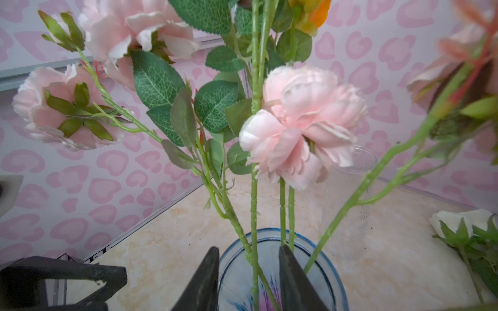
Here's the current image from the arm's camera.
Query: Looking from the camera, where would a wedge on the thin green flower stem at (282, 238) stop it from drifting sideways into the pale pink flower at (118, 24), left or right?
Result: left
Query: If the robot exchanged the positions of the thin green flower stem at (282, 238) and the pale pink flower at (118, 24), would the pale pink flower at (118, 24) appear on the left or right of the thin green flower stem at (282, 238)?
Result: right
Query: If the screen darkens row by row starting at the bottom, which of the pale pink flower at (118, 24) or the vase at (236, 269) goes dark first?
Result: the vase
